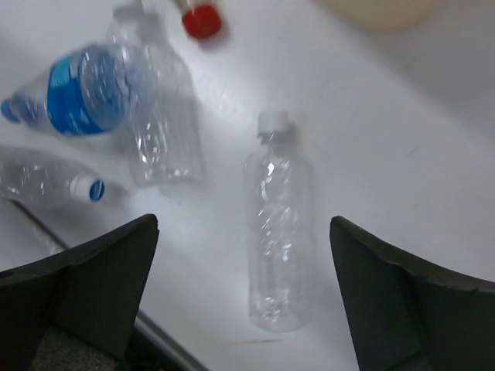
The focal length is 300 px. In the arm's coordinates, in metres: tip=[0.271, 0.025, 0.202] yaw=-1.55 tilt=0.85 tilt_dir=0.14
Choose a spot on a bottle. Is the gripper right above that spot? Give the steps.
Bottle: pixel (277, 179)
Spot straight below the gripper: (273, 196)
Error right in the picture ~ 0.004 m
Error up in the picture ~ 0.019 m
Picture right, in the arm's axes = (cos(yaw), sin(yaw)) = (cos(-1.55), sin(-1.55)) = (0.021, -1.000)
Picture up, in the arm's axes = (-sin(yaw), cos(yaw)) = (1.000, 0.021)
Move = error right * picture right + error up * picture up = 0.004 * (0.021, -1.000) + 0.019 * (1.000, 0.021) = (0.019, -0.004) m
Goal = tip + move = (0.271, 0.025) + (0.019, -0.004) = (0.290, 0.021) m
Distance to move = sqrt(0.019**2 + (-0.004)**2) = 0.019 m
Lined up (within 0.02 m)? 0.019 < 0.02, so yes
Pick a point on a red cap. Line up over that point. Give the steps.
Red cap: pixel (202, 22)
Spot straight below the gripper: (273, 196)
Error right in the picture ~ -0.071 m
Error up in the picture ~ 0.178 m
Picture right, in the arm's axes = (cos(yaw), sin(yaw)) = (cos(-1.55), sin(-1.55)) = (0.021, -1.000)
Picture up, in the arm's axes = (-sin(yaw), cos(yaw)) = (1.000, 0.021)
Move = error right * picture right + error up * picture up = -0.071 * (0.021, -1.000) + 0.178 * (1.000, 0.021) = (0.177, 0.075) m
Goal = tip + move = (0.271, 0.025) + (0.177, 0.075) = (0.448, 0.100) m
Distance to move = sqrt(0.177**2 + 0.075**2) = 0.192 m
Lined up before moving (within 0.02 m)? 0.192 >= 0.02, so no
